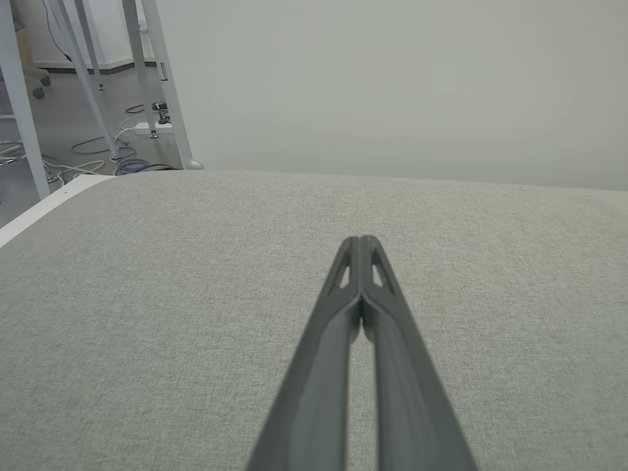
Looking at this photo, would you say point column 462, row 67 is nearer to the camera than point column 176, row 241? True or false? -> false
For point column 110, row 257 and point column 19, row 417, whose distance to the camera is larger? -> point column 110, row 257
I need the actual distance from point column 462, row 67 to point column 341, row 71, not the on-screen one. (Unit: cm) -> 22.6 cm
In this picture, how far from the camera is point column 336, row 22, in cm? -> 54.5 cm
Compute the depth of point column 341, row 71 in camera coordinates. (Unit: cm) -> 59.4 cm
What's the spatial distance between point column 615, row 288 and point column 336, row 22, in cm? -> 56.7 cm
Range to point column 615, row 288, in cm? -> 26.2 cm
